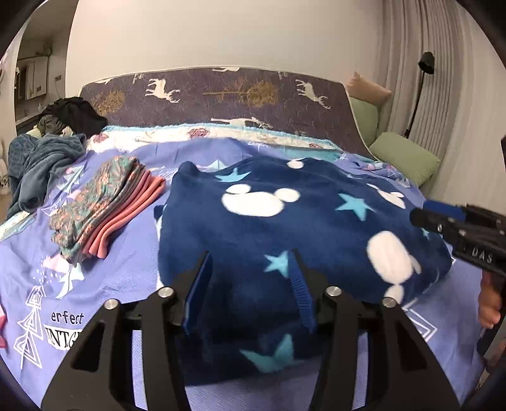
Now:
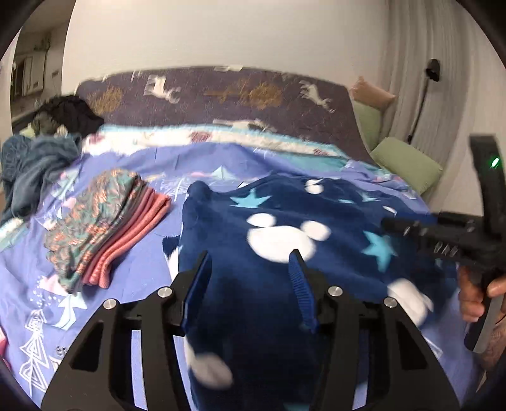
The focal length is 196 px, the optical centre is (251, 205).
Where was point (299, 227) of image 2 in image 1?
[273, 192]
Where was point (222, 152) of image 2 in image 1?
[218, 146]
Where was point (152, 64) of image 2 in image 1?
[153, 67]
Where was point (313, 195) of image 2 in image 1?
[293, 169]
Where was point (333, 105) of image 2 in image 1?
[330, 101]
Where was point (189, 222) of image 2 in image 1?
[175, 188]
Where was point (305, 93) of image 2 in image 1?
[301, 90]
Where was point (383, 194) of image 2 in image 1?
[369, 177]
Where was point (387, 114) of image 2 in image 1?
[384, 110]
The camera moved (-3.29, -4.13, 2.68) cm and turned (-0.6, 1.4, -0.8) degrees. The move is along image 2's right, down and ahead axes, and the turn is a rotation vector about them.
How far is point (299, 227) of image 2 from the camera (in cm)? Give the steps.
In image 1: (273, 192)
Lens distortion: small
With the camera's turn undone = (273, 192) rotated by (0.6, -1.4, 0.8) degrees = (268, 190)
Disparity in y = 190 - 227 = -37 px
Pixels from centre = 190 - 205 = -15 px
Depth = (focal length · move down - pixels from centre · move ahead) / disparity = (196 · (-4.13) - (-15) · 2.68) / (-37) = (-809.48 - (-40.2)) / (-37) = -769.28 / (-37) = 20.8 cm
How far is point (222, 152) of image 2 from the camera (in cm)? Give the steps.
In image 1: (218, 146)
Lens distortion: small
With the camera's turn undone = (218, 146) rotated by (0.6, -1.4, 0.8) degrees = (214, 143)
Disparity in y = 143 - 152 = -9 px, too small to triangulate
Estimated depth ≈ 67.8 cm
